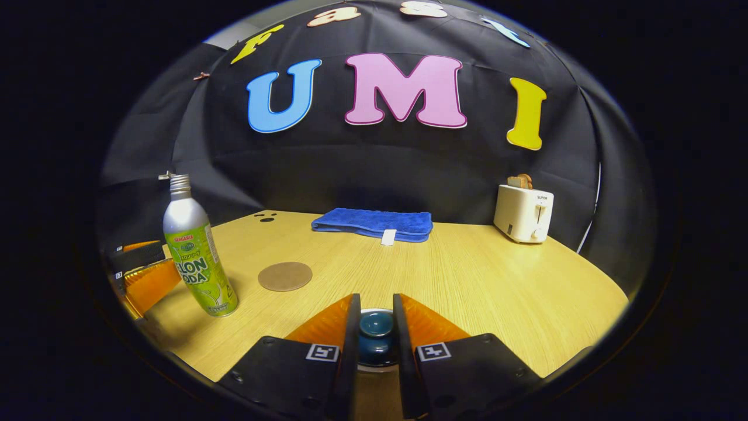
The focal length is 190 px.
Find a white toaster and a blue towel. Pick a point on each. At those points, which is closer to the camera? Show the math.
White toaster: at (523, 203), depth ≈ 41.6 cm
Blue towel: at (367, 223), depth ≈ 60.0 cm
Comparison: 41.6 < 60.0
Closer: white toaster
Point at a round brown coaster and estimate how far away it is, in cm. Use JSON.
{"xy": [284, 276], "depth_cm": 29.1}
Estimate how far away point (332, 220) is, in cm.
61.5
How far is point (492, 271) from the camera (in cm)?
31.5
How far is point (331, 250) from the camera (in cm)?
43.4
